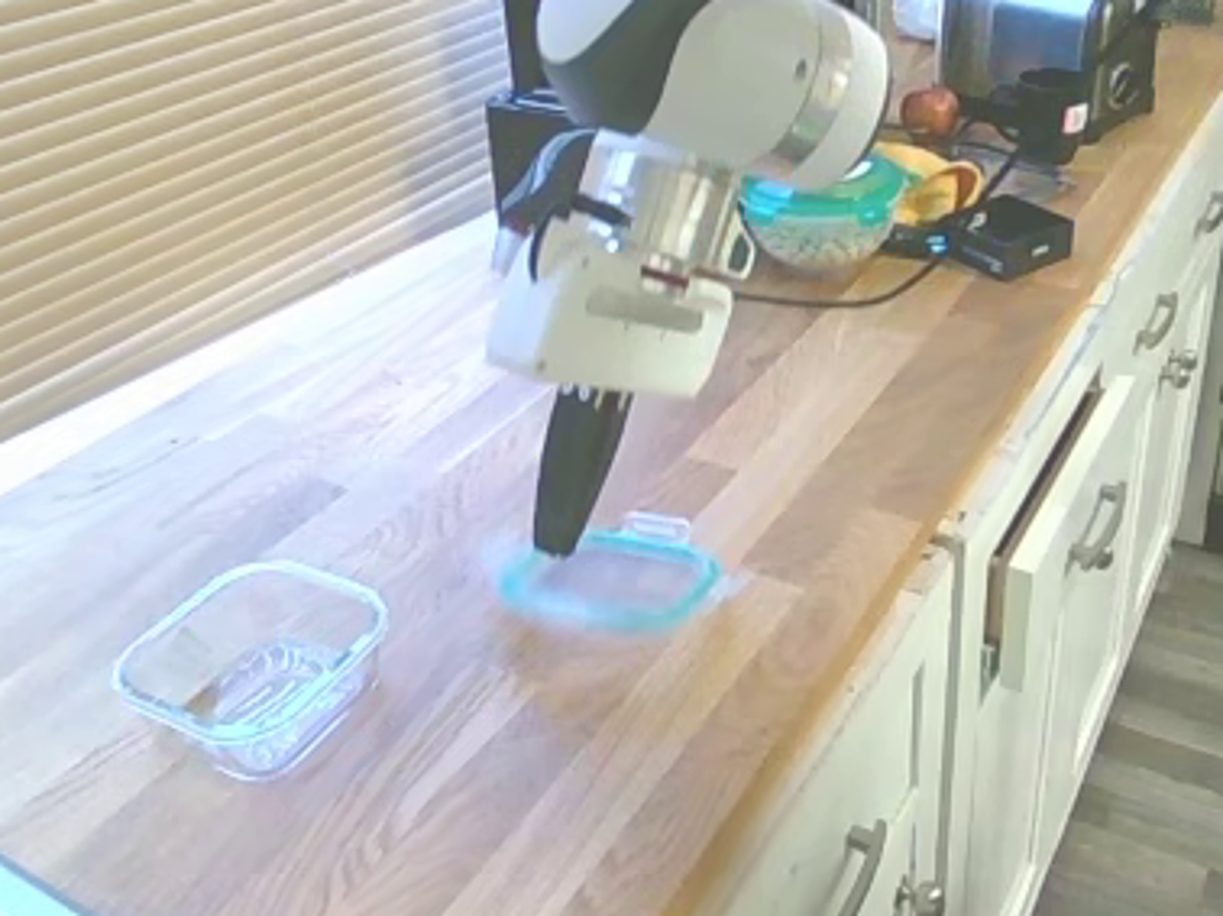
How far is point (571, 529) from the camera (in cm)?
71.8
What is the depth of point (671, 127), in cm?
59.2
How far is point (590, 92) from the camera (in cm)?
57.0
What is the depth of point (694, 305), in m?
0.762
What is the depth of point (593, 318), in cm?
66.4
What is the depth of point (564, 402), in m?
0.709
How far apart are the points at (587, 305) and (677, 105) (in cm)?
12.8
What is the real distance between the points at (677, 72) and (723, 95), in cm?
2.7
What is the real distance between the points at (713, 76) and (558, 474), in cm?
25.6
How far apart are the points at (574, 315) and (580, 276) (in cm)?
2.1
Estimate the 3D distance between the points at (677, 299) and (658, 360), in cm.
3.8
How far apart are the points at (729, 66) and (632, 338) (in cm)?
18.7
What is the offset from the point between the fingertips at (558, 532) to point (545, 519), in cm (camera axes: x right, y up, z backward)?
-0.7, 0.8, 0.6
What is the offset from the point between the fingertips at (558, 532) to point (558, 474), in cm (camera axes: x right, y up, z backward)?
0.1, 3.5, 1.3
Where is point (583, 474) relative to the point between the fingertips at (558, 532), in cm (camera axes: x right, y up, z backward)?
1.6, 3.5, 1.4
